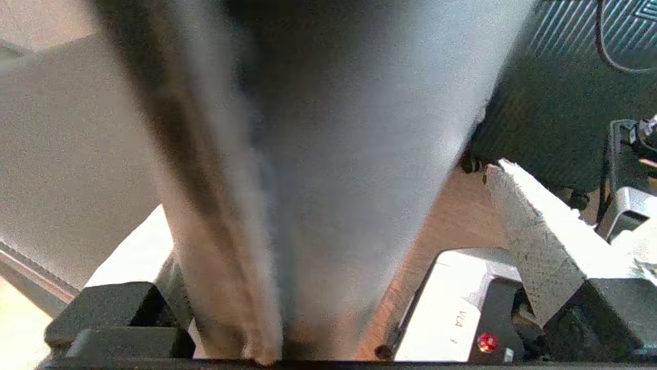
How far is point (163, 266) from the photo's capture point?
7.8 centimetres

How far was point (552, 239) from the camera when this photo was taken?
85mm

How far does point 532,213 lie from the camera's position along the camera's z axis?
9.5 cm

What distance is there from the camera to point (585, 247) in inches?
3.15

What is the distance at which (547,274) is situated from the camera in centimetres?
8.7

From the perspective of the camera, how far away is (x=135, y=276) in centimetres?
7.6

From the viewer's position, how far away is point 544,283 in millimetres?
89

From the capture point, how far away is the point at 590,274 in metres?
0.073
